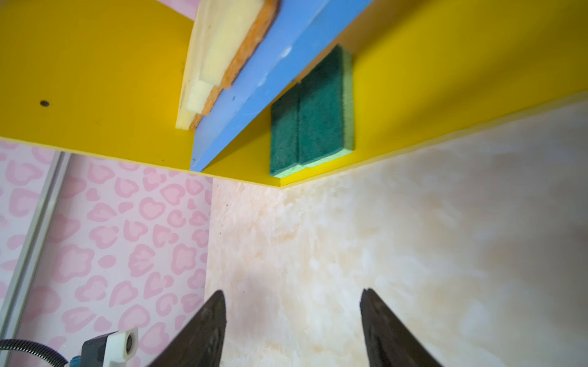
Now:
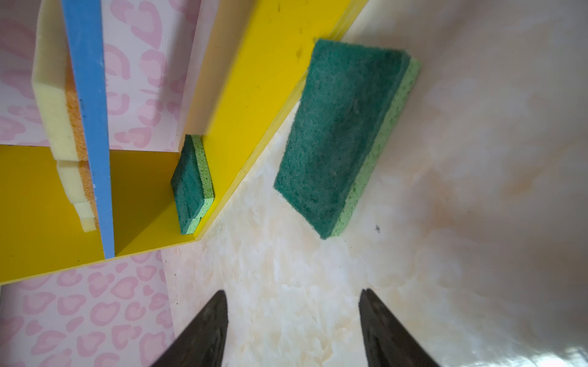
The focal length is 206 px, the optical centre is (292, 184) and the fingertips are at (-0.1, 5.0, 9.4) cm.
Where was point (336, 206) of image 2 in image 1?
out of view
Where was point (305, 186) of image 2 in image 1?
out of view
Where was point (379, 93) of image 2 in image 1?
out of view
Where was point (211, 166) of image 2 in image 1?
[357, 105]
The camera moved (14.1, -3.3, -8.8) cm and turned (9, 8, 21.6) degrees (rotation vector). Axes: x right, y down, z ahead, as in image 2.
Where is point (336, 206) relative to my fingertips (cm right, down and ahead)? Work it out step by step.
Match in image 1: out of view, so can't triangulate
Depth: about 13.9 cm
Right of the camera = (x - centre x) * depth / focal length = (336 - 292) * 13.9 / 206 = 3.0 cm
Down from the camera = (y - centre y) * depth / focal length = (206 - 184) * 13.9 / 206 = 1.5 cm
Offset = (right, down, depth) - fingertips = (3.0, 1.5, 13.9) - (-0.1, 5.0, 9.4) = (3.1, -3.5, 4.5) cm
Would closing now pinch that exact spot? no
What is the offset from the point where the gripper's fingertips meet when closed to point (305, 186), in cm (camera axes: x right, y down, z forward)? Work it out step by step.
Match in image 1: out of view, so can't triangulate
Depth: about 16.1 cm
Right of the camera = (x - centre x) * depth / focal length = (305 - 292) * 16.1 / 206 = 1.0 cm
Down from the camera = (y - centre y) * depth / focal length = (186 - 184) * 16.1 / 206 = 0.2 cm
Offset = (right, down, depth) - fingertips = (1.0, 0.2, 16.1) - (-0.1, 5.0, 9.4) = (1.1, -4.8, 6.7) cm
Would closing now pinch that exact spot? no
